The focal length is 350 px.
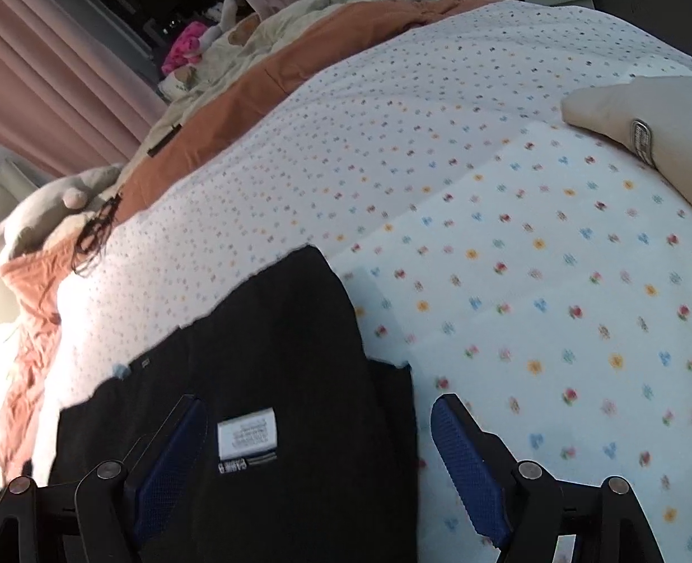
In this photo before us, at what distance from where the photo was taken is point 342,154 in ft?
1.24

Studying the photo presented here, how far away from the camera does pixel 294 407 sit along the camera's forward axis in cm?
17.9

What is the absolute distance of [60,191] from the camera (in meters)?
0.89

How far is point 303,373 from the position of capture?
19.0cm

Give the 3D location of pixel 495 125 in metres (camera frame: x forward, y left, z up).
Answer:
(0.265, -0.135, 0.140)

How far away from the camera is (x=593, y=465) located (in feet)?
0.35

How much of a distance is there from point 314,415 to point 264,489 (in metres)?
0.05

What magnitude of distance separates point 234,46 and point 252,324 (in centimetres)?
147.5

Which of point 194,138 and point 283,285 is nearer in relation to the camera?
point 283,285

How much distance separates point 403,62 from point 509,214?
37.1 cm

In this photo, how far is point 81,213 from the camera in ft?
2.97

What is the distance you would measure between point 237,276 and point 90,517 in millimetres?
313

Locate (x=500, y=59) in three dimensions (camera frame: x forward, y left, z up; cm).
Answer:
(32.7, -19.3, 27.3)

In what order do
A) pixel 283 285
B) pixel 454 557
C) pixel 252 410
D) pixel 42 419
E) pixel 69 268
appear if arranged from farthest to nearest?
pixel 69 268
pixel 42 419
pixel 283 285
pixel 252 410
pixel 454 557

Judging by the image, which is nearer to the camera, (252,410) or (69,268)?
(252,410)

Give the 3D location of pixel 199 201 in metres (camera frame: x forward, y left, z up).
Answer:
(0.545, 0.247, 0.141)

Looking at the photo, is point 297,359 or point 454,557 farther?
point 297,359

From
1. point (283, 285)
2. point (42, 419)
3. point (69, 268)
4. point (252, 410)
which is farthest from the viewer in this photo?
point (69, 268)

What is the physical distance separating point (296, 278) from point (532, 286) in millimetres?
152

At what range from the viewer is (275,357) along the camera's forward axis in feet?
0.67

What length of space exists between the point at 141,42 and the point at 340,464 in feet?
8.58

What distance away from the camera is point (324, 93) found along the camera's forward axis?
0.52 m

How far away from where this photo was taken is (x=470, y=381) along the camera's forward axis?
165 millimetres
